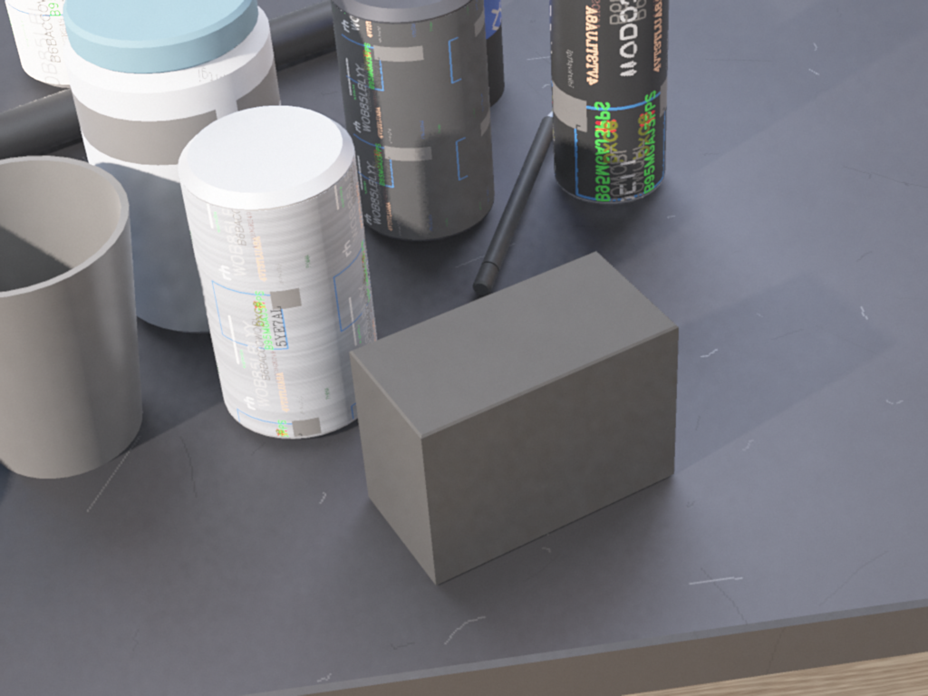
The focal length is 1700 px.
Estimate the distance between the camera and the can seen at x=281, y=265. -> 63.0 centimeters
So how far away from us is the pen seen at x=514, y=208 in this picture? -> 79.0 centimeters
What's the z-distance of the box seen at x=517, y=413 from the camera? -> 59.7 centimeters
What's the distance from my viewpoint to the surface at x=488, y=648? -> 60.4 centimeters
the depth at the surface at x=578, y=142? -> 78.0 centimeters
Is the surface at x=117, y=371 at a shallower depth than the surface at x=638, y=118? Return a boolean. -> True
